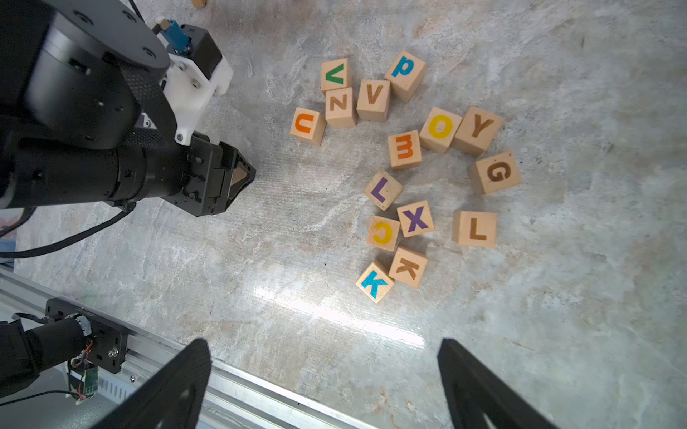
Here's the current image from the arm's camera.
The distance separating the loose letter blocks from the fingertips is 20 centimetres.
